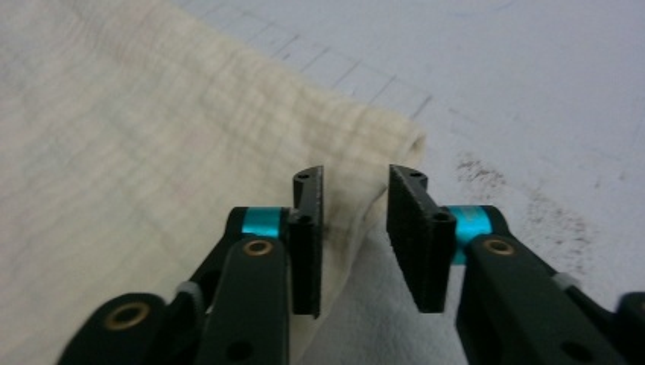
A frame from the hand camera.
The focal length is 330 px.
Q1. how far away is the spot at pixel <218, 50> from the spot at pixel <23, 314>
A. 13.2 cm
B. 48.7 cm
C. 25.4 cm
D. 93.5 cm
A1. A. 13.2 cm

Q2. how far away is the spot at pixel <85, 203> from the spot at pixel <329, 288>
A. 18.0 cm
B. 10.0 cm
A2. B. 10.0 cm

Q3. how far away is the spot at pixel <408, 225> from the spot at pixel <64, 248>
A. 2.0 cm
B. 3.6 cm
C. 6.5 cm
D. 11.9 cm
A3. D. 11.9 cm

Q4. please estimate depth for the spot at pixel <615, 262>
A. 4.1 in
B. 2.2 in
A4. A. 4.1 in

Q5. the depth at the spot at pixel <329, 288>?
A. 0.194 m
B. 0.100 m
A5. B. 0.100 m

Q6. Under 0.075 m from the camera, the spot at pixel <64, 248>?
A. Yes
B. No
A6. B. No

